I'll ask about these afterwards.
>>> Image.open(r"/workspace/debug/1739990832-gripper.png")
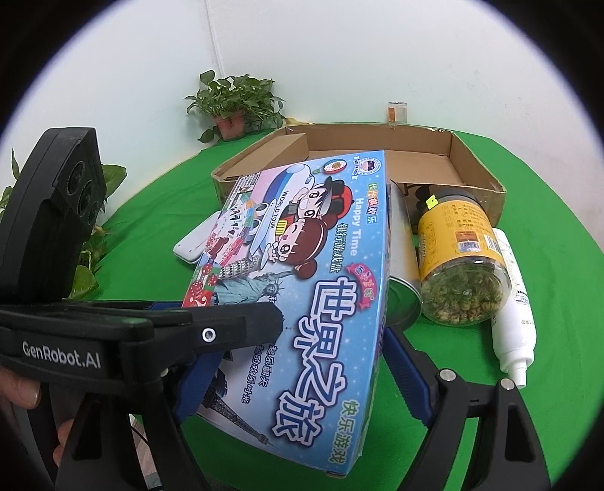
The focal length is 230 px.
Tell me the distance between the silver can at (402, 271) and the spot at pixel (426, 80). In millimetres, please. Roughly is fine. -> 1087 millimeters
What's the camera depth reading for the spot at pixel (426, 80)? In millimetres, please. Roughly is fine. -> 689 millimeters
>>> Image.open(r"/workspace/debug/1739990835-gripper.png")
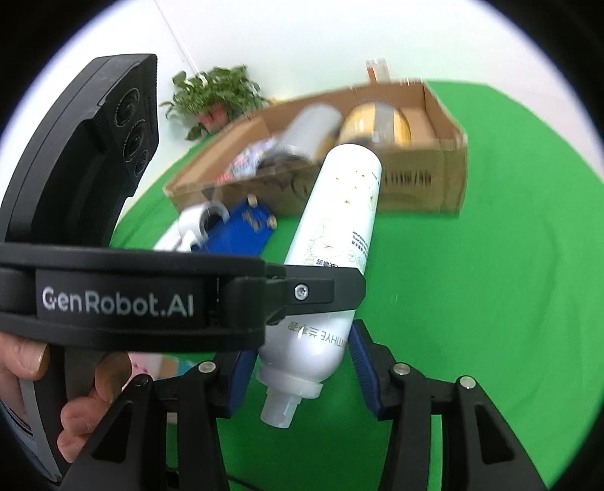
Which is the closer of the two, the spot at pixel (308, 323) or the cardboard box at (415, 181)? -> the spot at pixel (308, 323)
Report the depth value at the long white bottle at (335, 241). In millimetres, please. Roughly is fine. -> 118 millimeters
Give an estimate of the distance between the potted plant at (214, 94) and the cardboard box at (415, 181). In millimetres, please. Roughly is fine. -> 974 millimeters
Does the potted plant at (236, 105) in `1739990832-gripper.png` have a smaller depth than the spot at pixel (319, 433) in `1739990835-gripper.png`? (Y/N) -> N
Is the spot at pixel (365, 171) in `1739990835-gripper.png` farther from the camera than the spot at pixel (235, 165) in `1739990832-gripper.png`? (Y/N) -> N
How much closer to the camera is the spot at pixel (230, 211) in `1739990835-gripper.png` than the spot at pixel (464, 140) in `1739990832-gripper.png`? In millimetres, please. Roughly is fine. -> 329 millimeters
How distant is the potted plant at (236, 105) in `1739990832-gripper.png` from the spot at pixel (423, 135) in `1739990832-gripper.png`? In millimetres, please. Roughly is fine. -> 774 millimeters
